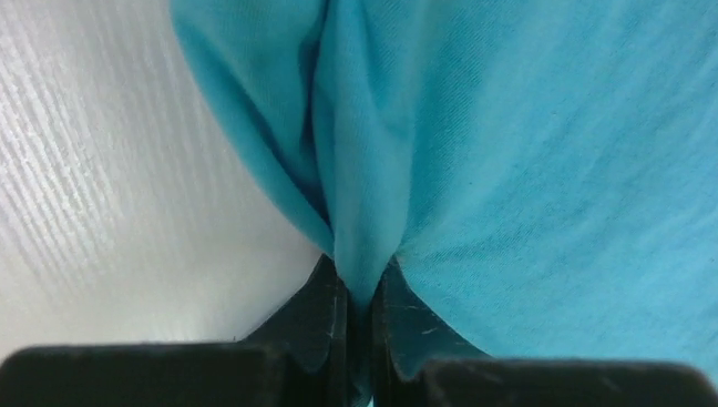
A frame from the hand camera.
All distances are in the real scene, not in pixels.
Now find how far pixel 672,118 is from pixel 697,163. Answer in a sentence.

The distance from pixel 697,163 to pixel 672,118 is 2.3 centimeters.

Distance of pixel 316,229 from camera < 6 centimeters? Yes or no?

no

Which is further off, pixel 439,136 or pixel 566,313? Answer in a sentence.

Of pixel 439,136 and pixel 566,313, the one with the larger depth is pixel 566,313.

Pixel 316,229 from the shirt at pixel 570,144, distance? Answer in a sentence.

The vector from pixel 316,229 to the shirt at pixel 570,144 has a length of 8.0 centimeters.

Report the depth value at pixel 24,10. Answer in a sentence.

Pixel 24,10 has a depth from the camera of 9.8 centimeters.

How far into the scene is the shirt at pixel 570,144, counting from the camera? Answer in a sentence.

The z-distance from the camera to the shirt at pixel 570,144 is 14.3 centimeters.

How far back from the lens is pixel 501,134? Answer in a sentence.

The depth of pixel 501,134 is 13.4 centimeters.

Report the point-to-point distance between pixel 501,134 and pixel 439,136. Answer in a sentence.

A string stretched from pixel 501,134 to pixel 439,136 would measure 1.9 centimeters.

